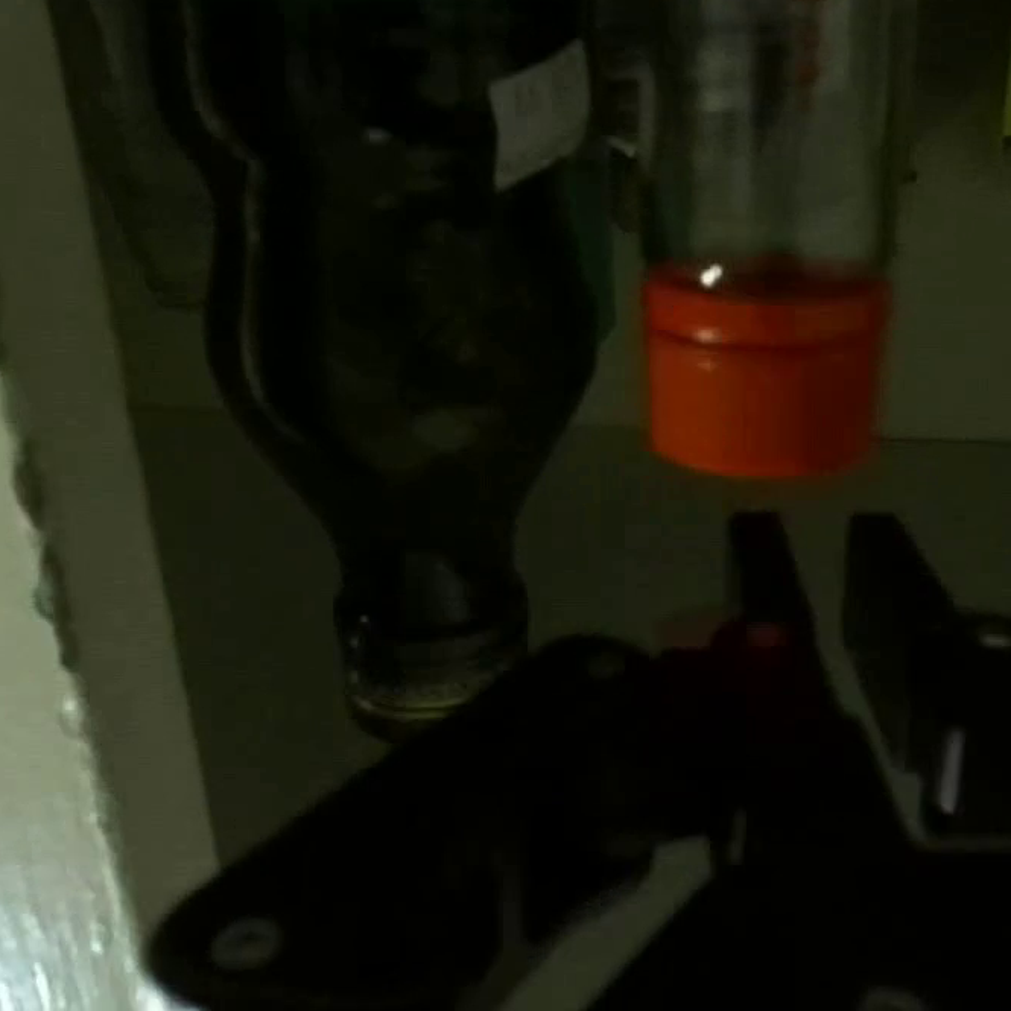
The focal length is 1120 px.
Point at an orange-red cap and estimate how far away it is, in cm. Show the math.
Location: (765, 362)
Endpoints: (648, 370), (877, 383)
Size in the image = sqrt((877 - 648)^2 + (383 - 370)^2) = 229 px
Physical size ≈ 2.8 cm
Depth = focal length * physical size / size in the image = 1120 * 2.8 / 229 = 13.7 cm
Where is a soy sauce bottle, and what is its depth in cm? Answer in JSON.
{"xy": [380, 81], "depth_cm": 14.9}
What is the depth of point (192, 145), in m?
0.158
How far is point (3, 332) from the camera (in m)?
0.116
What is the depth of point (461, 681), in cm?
19.9
